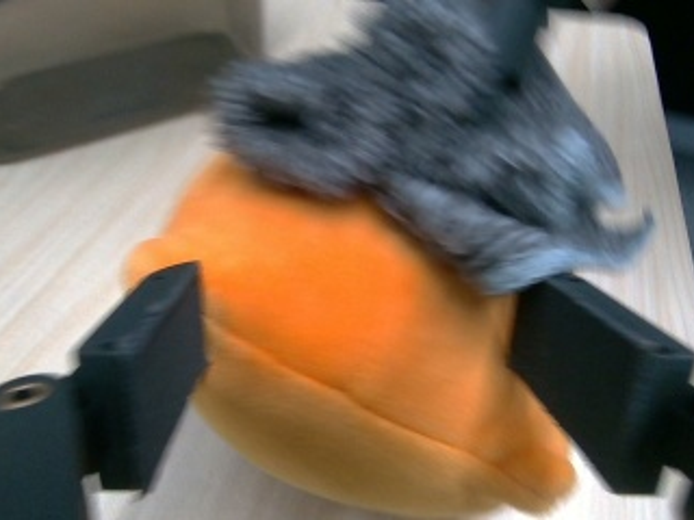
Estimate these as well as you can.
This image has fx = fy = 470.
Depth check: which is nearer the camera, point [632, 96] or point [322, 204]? point [322, 204]
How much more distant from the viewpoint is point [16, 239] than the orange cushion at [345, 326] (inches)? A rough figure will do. 6 inches
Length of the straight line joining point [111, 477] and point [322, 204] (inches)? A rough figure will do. 2 inches
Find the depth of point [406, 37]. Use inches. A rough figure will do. 4 inches
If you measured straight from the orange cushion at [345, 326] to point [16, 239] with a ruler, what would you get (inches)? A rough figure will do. 9 inches
